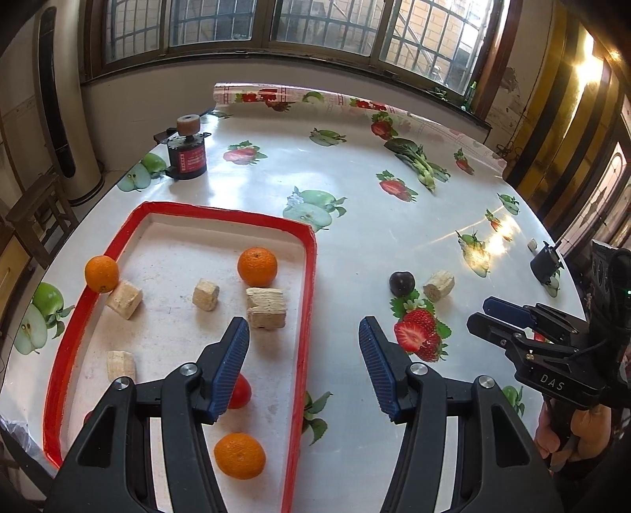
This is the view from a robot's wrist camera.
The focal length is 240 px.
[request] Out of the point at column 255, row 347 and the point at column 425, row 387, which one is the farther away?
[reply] Probably the point at column 255, row 347.
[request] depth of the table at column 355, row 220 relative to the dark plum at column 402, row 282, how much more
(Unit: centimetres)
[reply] It's 7.8 cm farther away.
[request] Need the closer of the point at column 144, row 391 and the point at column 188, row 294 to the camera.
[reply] The point at column 144, row 391 is in front.
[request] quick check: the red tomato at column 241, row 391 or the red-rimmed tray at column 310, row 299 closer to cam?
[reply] That would be the red tomato.
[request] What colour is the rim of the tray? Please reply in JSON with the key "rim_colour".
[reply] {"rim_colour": "red"}
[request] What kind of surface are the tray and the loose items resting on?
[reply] They are on a table with a shiny, fruit-patterned covering.
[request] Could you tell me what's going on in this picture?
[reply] Black gripper jaws reach in over a table by a window, where a shallow tray holds some orange citrus fruits, pale wooden-looking blocks and something round and red. A dark round fruit, another pale block, a small bottle and some green leafy items sit on the table outside the tray. On the right, a hand holds another black gripper device.
